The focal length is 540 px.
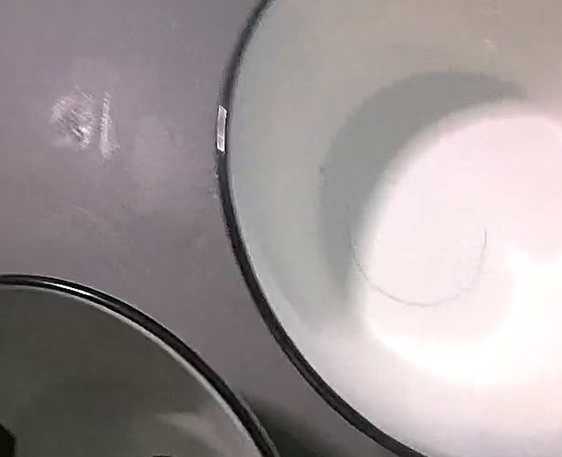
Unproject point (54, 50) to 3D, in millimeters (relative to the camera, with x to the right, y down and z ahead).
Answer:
(-71, -61, 158)

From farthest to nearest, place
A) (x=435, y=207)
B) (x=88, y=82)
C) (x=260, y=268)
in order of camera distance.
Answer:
(x=88, y=82) → (x=435, y=207) → (x=260, y=268)

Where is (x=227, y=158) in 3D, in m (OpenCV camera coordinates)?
(-0.008, -0.011, 0.082)

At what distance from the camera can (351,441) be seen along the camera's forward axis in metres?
0.125

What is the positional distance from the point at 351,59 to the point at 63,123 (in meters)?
0.088

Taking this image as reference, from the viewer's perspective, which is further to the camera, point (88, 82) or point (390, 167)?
point (88, 82)

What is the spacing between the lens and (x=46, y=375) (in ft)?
0.369

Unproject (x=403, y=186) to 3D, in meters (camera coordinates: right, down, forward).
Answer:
(0.030, -0.011, 0.132)

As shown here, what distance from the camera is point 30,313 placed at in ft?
0.316

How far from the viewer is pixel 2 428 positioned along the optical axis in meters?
0.112

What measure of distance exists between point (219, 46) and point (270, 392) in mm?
99

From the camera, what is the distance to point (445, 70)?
12.9 centimetres

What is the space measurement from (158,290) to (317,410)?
52 mm

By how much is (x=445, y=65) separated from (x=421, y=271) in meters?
0.053

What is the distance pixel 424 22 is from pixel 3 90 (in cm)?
12.9

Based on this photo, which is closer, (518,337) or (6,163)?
(518,337)

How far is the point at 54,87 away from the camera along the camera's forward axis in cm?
15.5

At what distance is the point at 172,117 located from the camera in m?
0.148

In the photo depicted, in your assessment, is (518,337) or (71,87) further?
(71,87)

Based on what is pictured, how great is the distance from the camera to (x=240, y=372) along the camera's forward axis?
13.1 cm

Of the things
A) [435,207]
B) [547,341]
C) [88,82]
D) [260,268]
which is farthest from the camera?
[88,82]

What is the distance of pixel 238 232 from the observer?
0.079 m
